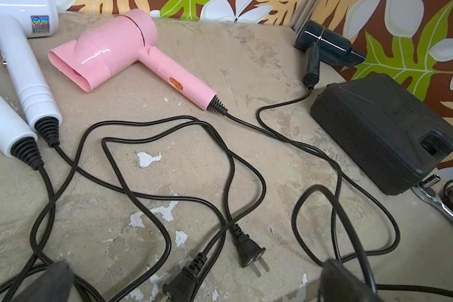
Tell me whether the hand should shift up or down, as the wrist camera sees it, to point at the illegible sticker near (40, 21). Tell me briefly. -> Camera frame says up.
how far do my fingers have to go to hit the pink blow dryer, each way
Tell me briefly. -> Roughly 11.8 cm left, 3.0 cm up and 29.5 cm forward.
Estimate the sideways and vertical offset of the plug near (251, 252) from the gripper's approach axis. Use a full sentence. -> It's 5.6 cm right and 13.4 cm down in the gripper's frame.
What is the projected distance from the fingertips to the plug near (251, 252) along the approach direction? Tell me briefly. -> About 12.0 cm.
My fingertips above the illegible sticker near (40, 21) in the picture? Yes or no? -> No.
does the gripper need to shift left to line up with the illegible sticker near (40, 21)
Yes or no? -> yes
